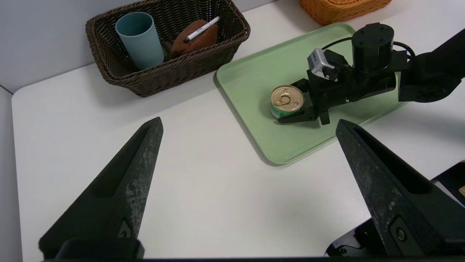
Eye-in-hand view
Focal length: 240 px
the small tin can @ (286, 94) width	6.4 centimetres
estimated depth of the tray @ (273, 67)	54.4 centimetres
